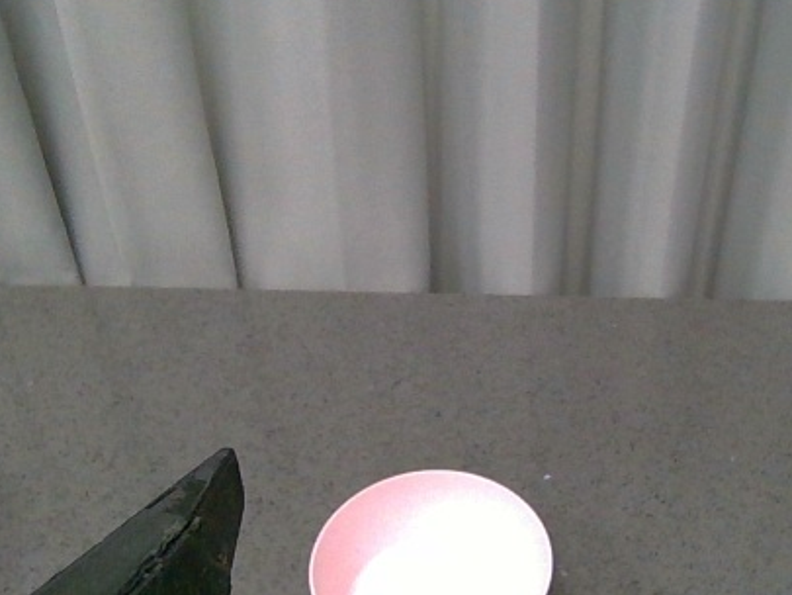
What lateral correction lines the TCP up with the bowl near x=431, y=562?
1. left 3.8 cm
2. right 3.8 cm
1
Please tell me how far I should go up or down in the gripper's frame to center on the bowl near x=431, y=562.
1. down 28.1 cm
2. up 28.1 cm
1
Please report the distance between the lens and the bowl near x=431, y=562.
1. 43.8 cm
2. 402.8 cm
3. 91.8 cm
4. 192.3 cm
1
